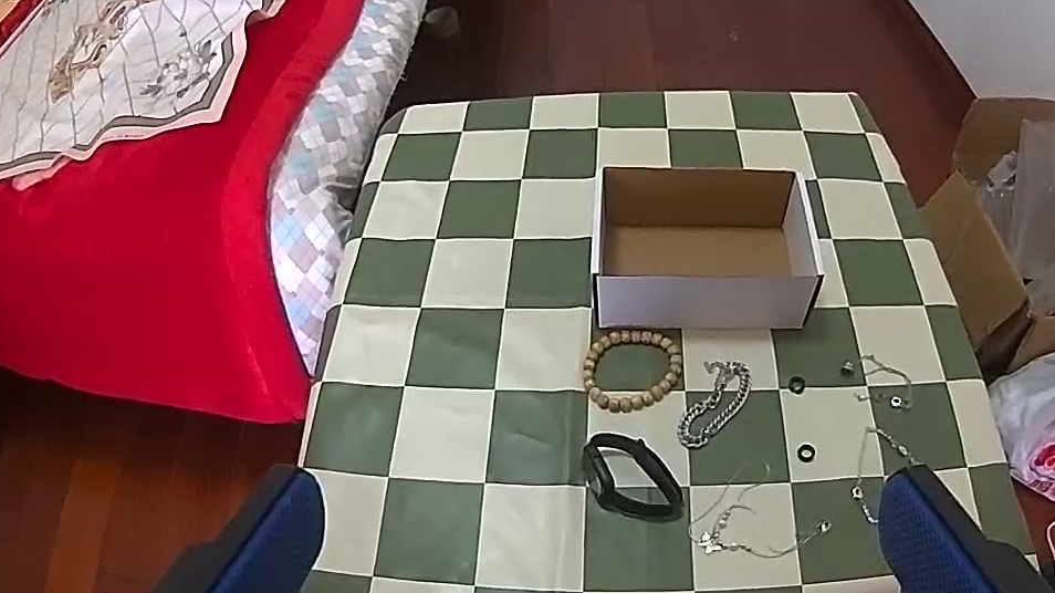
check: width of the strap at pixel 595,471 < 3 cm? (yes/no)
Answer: No
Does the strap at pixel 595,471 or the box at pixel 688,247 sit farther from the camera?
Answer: box
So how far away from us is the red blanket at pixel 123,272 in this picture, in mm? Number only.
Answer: 632
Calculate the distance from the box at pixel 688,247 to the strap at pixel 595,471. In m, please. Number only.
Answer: 0.234
